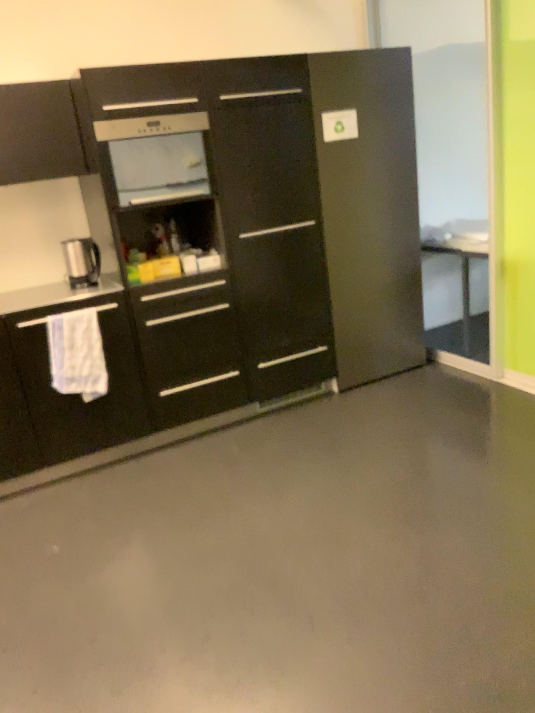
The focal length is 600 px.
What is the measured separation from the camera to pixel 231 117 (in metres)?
2.97

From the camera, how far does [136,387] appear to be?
306 centimetres

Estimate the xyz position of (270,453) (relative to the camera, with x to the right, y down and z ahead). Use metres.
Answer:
(0.02, 0.54, 3.06)

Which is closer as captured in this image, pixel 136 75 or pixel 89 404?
pixel 136 75

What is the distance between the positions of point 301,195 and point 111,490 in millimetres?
1805

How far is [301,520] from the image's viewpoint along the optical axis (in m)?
2.45

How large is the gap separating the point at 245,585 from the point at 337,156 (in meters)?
2.25

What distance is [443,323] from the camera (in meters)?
4.64

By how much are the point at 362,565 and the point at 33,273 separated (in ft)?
7.60

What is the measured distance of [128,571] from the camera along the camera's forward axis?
2.27 meters

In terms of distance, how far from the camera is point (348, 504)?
2.53 m

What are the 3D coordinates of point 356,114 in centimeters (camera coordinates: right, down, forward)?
(49, -127, 326)

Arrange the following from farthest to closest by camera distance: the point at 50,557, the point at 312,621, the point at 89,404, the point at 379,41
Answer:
the point at 379,41
the point at 89,404
the point at 50,557
the point at 312,621

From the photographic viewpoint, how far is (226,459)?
3.06m

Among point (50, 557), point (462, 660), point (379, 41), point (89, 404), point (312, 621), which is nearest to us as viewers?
point (462, 660)

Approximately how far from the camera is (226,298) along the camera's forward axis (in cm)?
317

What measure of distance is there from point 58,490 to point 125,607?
1037 millimetres

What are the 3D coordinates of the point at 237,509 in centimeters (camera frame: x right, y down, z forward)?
(-13, 70, 259)

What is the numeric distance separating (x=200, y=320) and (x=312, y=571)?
1.45 meters

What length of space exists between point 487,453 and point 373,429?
1.99 feet

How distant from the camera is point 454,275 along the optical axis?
15.0 feet

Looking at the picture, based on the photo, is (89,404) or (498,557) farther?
(89,404)
